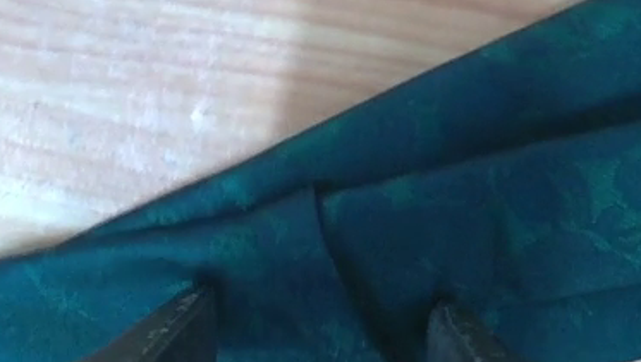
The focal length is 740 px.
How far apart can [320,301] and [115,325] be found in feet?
0.14

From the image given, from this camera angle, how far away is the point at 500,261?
13.9 cm

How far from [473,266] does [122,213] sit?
7.1cm

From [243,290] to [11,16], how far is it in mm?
68

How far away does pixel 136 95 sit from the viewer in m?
0.14

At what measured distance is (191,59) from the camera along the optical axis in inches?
5.52

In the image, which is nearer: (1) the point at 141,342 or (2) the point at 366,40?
(1) the point at 141,342

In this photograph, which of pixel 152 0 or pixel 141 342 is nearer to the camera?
pixel 141 342

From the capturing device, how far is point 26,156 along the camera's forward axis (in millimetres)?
150

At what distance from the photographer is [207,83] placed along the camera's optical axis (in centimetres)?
14.1

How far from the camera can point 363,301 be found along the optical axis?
0.14 m

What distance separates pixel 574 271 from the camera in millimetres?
138

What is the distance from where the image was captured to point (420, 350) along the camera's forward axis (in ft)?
0.48

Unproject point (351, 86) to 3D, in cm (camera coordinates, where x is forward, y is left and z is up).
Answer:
(13.8, -0.6, 1.7)

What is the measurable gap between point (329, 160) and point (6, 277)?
7.2cm

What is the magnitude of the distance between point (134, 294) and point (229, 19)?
2.28 inches

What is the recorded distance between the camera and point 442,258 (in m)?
0.14

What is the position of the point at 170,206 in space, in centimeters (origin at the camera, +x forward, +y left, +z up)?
(14.8, 2.9, -0.5)

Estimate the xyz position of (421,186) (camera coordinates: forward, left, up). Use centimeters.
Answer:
(13.7, -1.9, -0.1)

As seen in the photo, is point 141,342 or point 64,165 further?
point 64,165
